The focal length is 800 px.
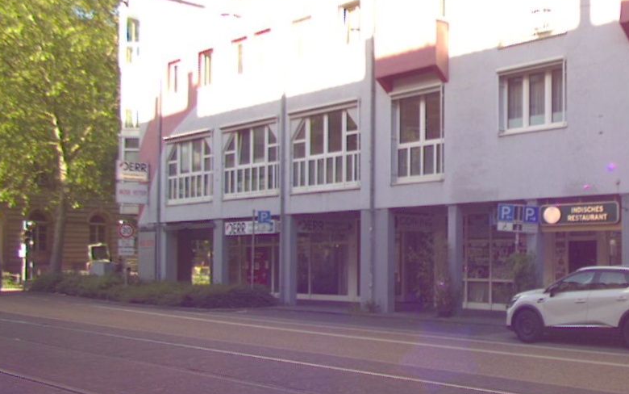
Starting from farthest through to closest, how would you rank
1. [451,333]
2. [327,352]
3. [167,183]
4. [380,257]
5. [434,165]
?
[167,183], [380,257], [434,165], [451,333], [327,352]

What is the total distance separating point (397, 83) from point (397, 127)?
123cm

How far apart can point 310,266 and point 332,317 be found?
12.3 meters

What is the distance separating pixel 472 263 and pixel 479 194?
4.60m

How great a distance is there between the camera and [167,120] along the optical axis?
1386 inches

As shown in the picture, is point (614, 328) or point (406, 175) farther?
point (406, 175)

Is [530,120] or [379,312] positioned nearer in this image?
[530,120]

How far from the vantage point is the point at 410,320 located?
22.2m

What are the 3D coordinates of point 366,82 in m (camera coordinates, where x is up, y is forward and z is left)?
(3.38, 25.02, -1.63)

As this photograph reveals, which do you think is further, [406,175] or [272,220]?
[272,220]

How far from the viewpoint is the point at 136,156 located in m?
37.7

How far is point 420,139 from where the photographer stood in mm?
25717

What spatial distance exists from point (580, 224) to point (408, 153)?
650 centimetres

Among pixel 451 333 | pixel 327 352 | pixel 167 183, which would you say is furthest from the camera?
pixel 167 183

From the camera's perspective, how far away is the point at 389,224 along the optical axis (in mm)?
23948

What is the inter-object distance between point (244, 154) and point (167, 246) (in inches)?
219

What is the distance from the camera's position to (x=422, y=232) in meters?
25.7

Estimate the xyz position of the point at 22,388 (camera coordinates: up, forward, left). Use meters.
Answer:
(-2.12, 9.91, 3.22)

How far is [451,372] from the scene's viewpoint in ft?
37.1

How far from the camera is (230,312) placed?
2709 centimetres

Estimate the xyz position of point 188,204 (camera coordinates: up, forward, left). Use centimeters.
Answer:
(-33, 3362, 481)

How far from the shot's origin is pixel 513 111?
68.1 feet

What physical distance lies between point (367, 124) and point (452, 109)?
3.68m
